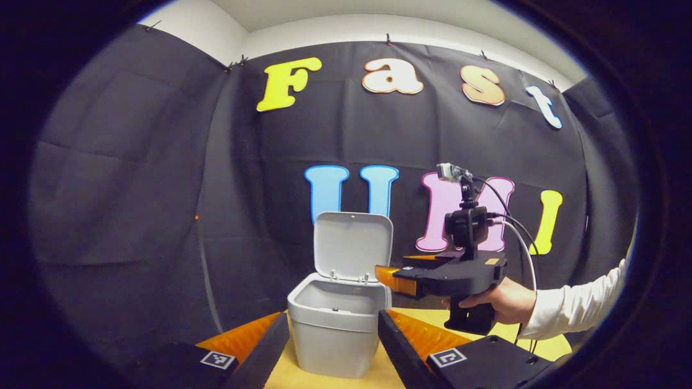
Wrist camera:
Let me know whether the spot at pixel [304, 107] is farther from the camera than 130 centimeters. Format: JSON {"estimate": false}
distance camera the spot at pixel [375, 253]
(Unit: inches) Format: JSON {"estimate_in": 19.1}
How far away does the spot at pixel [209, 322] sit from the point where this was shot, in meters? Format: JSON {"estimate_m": 0.601}
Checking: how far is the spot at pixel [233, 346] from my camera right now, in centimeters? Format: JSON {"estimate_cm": 6.8}
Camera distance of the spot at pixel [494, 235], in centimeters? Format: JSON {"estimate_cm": 59.9}
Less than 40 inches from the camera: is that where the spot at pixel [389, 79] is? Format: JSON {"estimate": true}
